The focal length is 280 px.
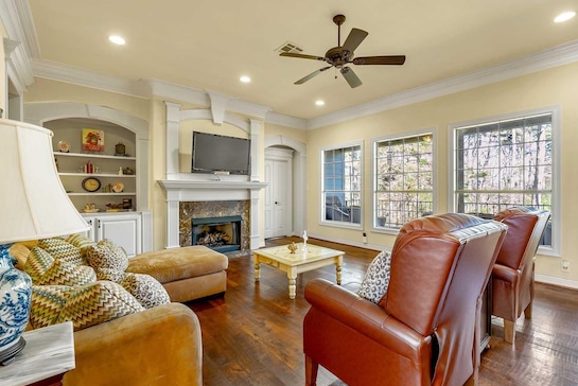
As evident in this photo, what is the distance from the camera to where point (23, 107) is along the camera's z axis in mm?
3933

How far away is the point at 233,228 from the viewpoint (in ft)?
18.1

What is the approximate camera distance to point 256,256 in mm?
3560

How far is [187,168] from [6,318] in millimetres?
4219

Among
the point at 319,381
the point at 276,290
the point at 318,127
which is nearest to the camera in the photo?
the point at 319,381

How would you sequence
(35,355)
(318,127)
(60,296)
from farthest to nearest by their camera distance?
(318,127), (60,296), (35,355)

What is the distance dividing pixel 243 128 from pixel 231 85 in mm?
1011

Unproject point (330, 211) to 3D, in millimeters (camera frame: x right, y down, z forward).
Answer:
(971, 429, 6480)

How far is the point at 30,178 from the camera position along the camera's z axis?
0.84m

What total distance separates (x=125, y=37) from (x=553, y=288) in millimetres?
5780

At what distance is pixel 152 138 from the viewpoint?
15.1 feet

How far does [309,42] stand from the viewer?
3.26 meters

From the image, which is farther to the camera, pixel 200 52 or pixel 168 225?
pixel 168 225

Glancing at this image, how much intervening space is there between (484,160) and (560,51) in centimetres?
151

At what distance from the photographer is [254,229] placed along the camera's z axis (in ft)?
18.2

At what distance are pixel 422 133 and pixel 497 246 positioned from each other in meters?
3.67

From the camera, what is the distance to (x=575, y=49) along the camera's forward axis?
3135 millimetres

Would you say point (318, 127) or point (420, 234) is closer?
point (420, 234)

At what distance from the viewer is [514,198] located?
3.74 meters

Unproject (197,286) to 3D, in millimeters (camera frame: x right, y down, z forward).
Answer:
(-931, 969, 2972)

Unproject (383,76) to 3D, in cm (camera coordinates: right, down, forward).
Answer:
(142, -174, 417)

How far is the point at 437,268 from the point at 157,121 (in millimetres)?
4649

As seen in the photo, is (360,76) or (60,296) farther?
(360,76)
